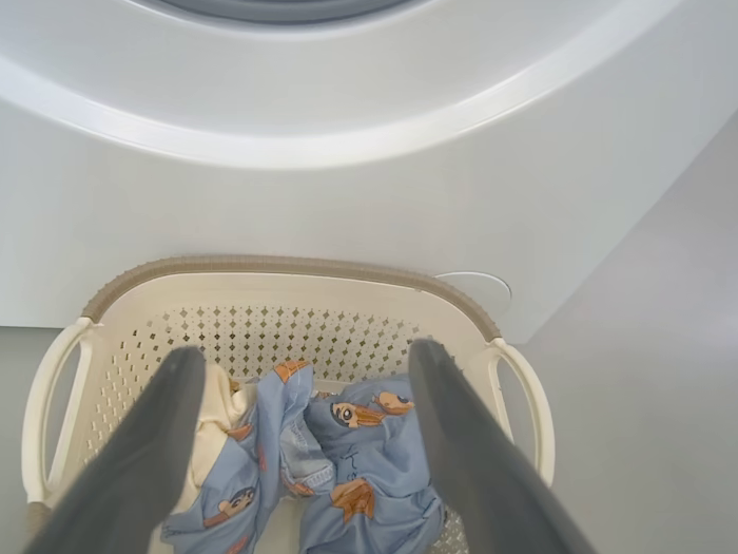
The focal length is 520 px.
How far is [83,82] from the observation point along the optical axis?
278mm

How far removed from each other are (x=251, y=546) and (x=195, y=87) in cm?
30.5

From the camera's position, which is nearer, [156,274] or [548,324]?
[156,274]

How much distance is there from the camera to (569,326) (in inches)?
23.86

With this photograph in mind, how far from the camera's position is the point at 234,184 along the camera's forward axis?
327 millimetres

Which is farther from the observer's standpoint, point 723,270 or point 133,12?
point 723,270

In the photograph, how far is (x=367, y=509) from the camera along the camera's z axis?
355mm

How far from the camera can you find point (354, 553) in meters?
0.348

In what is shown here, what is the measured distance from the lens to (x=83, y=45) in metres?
0.264

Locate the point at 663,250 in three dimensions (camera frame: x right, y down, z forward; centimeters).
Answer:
(39.5, -3.4, 73.2)

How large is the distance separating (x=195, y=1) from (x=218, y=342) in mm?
252

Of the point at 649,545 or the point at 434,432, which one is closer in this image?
the point at 434,432

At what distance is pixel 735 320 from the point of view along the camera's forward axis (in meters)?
0.678

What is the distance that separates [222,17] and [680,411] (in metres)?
0.573

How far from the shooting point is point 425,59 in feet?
0.987

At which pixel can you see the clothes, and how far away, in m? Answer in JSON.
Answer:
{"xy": [365, 485], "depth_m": 0.357}

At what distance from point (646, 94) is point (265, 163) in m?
0.225

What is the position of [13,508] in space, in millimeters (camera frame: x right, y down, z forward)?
(-266, 174, 355)
